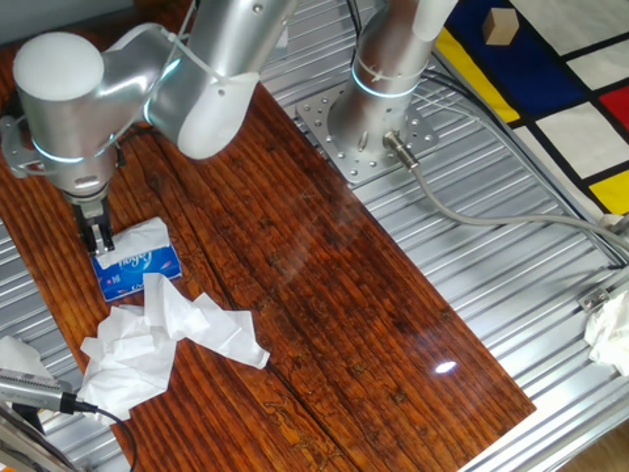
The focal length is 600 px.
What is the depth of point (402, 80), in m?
1.043
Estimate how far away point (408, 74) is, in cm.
103.1
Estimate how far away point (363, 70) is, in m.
1.061
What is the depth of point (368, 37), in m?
1.014
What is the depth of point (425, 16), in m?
0.902
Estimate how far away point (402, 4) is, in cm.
90.9
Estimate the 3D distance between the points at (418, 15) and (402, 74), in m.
0.136
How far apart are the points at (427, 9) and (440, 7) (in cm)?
2.2
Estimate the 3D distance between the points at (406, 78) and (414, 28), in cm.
11.7
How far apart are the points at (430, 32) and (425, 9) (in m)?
0.068
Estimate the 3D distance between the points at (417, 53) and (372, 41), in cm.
7.5
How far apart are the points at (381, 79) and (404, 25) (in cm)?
11.9
